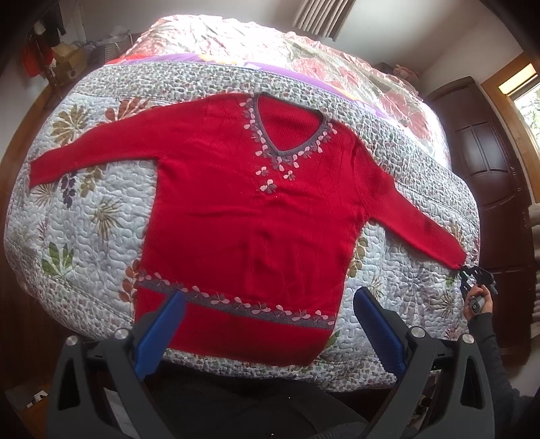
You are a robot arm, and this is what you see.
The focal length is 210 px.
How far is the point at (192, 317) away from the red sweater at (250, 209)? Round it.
The 3D distance between the point at (192, 317) and the red sweater at (250, 209) comes to 22 cm.
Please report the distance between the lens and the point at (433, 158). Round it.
The depth of the point at (433, 158) is 49 cm.
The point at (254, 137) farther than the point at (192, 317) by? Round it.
From the viewpoint, the point at (254, 137) is farther than the point at (192, 317) by approximately 7 cm.
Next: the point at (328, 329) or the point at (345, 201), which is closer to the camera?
Between the point at (328, 329) and the point at (345, 201), the one more in the foreground is the point at (328, 329).
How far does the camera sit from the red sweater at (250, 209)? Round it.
Seen from the camera, the red sweater at (250, 209) lies at a depth of 37 cm.
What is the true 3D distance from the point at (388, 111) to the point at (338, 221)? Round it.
The distance separating the point at (388, 111) and the point at (338, 221) is roughly 89 cm.
